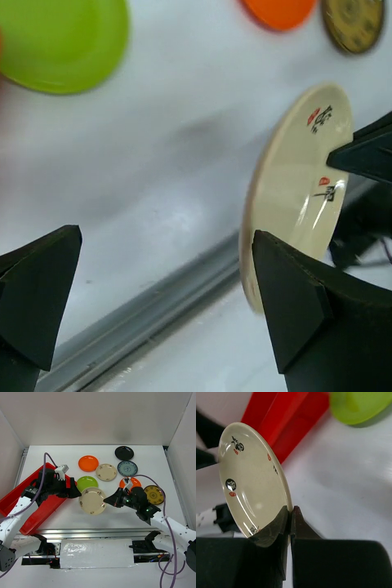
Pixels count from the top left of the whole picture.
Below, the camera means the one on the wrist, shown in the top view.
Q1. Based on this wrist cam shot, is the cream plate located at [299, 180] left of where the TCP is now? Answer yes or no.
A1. No

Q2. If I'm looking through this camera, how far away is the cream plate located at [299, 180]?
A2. 0.235 m

